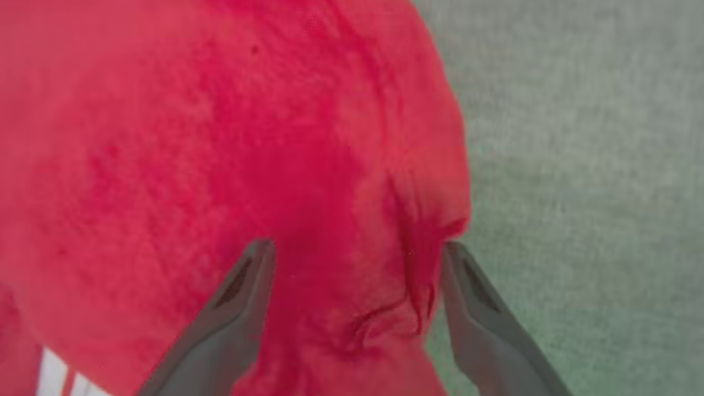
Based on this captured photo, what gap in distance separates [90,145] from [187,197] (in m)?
0.036

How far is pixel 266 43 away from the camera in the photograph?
0.393 ft

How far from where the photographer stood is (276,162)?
0.399 feet

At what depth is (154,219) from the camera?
127 millimetres

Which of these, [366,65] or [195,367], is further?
[366,65]

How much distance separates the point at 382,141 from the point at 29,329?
129mm

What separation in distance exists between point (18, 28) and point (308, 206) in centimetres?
11.5

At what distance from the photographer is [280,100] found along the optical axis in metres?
0.120

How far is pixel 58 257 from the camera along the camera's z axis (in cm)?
12.9

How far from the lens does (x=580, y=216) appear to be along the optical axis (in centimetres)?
11.5

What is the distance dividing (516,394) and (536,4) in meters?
0.101

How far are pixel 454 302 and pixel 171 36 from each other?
0.111m

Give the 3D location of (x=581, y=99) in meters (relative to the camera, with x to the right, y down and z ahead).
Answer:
(0.063, -0.027, 0.114)

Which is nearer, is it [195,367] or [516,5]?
[195,367]

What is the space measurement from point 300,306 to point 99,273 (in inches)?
2.50

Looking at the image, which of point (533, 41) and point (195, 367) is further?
point (533, 41)

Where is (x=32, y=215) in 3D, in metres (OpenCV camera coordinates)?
(-0.102, 0.006, 0.131)

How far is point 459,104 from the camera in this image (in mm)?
117

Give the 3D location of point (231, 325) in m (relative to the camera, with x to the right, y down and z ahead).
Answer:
(-0.022, 0.024, 0.079)

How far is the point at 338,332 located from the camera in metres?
0.120

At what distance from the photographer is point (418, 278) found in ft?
0.383
